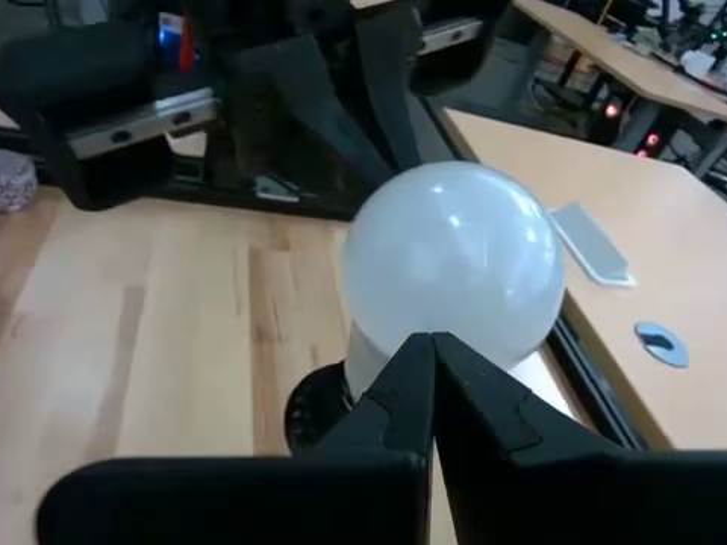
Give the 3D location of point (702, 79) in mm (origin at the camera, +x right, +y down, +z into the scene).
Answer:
(1946, -1111, 2681)

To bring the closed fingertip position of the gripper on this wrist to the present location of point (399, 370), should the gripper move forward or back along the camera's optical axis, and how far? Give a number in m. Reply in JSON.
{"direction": "back", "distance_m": 0.025}

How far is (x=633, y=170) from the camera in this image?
1.088 m

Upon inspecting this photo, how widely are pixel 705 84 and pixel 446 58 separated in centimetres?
324.1

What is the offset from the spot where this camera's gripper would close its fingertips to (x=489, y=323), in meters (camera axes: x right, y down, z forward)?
(0.013, -0.005, 0.011)

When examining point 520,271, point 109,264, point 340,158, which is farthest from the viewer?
point 109,264

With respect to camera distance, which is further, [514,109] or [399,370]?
[514,109]

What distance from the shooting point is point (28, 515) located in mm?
302

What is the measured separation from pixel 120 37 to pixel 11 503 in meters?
0.294

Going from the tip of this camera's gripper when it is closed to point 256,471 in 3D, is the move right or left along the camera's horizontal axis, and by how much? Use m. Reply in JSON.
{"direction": "left", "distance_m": 0.025}

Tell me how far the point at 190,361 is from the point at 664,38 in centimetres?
340.8

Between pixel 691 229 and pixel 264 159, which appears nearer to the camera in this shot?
pixel 264 159

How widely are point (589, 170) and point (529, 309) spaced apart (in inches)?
39.68

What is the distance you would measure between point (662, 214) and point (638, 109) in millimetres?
1887

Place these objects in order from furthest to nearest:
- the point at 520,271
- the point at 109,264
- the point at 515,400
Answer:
the point at 109,264
the point at 520,271
the point at 515,400

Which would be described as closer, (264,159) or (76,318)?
(264,159)

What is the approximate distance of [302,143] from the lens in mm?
174

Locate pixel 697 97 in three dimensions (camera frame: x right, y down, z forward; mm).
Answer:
(1694, -888, 2370)

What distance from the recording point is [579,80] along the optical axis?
3.626 metres

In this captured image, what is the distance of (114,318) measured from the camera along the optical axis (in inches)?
16.57

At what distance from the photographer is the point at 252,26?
16.1cm

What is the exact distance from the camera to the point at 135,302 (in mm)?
439

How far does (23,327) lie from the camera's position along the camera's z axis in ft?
1.286

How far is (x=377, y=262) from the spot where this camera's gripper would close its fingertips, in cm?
3.1

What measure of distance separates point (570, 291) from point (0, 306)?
1.969ft

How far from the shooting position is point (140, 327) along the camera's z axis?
42.1 cm

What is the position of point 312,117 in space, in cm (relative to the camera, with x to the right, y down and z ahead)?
(-1.6, -5.1, 16.2)
